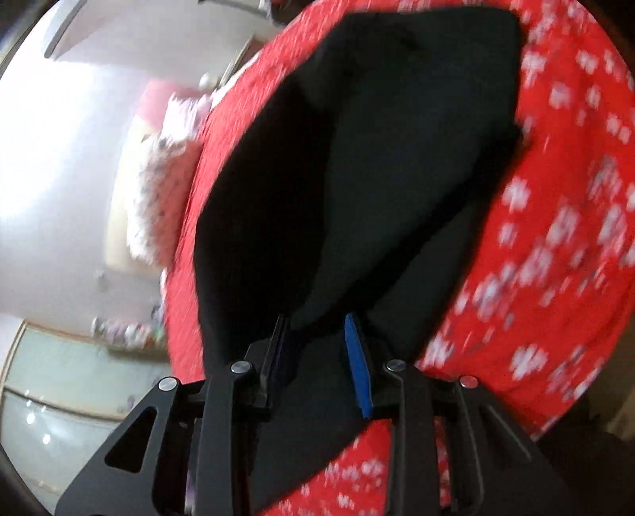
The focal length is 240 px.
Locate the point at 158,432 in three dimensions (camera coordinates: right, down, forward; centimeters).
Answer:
(-4.2, 4.5, 4.1)

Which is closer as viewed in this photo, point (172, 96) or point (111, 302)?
point (172, 96)

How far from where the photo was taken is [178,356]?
0.732m

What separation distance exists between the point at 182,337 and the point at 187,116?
4.590 ft

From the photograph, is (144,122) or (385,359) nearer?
(385,359)

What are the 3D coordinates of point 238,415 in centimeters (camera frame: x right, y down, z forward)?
(-2.3, 4.5, 5.7)

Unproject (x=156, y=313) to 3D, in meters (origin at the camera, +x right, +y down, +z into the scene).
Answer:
(-1.350, 0.468, 1.698)

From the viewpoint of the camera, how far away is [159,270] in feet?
5.629

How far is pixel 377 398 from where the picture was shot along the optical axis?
0.204 feet

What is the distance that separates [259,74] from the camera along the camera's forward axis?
41.0 cm

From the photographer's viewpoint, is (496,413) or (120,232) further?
(120,232)

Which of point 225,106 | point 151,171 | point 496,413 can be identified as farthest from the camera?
point 151,171

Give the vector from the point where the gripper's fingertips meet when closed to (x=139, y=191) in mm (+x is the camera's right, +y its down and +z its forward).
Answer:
(-910, -375, 840)

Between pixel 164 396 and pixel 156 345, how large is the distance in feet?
8.197

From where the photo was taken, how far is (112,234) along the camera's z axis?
144.9 centimetres

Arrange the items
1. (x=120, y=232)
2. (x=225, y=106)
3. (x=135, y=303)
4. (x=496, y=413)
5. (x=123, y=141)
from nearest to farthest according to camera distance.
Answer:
(x=496, y=413)
(x=225, y=106)
(x=123, y=141)
(x=120, y=232)
(x=135, y=303)

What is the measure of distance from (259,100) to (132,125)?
1.709 meters

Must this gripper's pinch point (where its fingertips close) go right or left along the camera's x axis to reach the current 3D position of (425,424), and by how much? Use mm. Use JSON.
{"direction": "right", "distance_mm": 26}

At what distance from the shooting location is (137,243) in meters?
1.102

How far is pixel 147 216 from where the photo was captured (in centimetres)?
100.8

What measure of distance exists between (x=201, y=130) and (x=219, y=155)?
0.989 m

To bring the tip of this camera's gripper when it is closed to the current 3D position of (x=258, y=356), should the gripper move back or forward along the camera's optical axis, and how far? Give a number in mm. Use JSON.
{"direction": "back", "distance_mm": 47}

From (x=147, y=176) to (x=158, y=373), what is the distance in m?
1.853

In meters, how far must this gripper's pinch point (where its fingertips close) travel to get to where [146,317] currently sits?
2.455

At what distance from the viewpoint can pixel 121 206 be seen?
4.624 feet

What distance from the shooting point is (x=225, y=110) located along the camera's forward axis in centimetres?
72.2

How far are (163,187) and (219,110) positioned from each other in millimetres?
457
